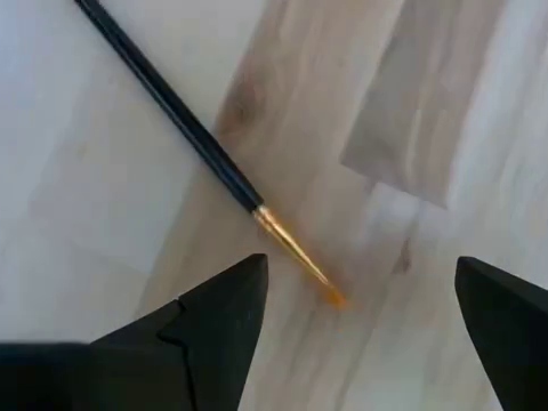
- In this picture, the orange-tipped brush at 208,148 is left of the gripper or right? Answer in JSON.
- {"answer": "left"}
